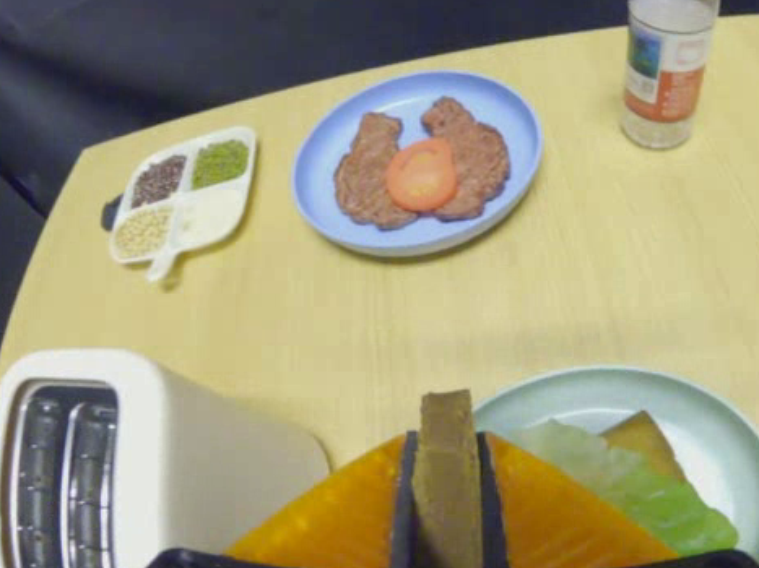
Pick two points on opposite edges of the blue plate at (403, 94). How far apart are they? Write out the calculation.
Actual span ≈ 21.4 cm
Opposite edges: (297, 204), (539, 123)
Apparent span = sqrt((539 - 297)^2 + (204 - 123)^2) = 255 px
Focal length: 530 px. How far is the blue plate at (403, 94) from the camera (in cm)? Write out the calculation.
Depth = focal length * actual span / apparent span = 530 * 21.4 / 255 = 44.5 cm
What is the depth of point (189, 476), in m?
0.147
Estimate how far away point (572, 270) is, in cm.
35.9
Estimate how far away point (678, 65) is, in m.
0.339
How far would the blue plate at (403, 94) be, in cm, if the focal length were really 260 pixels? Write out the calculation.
Depth = focal length * actual span / apparent span = 260 * 21.4 / 255 = 21.8 cm
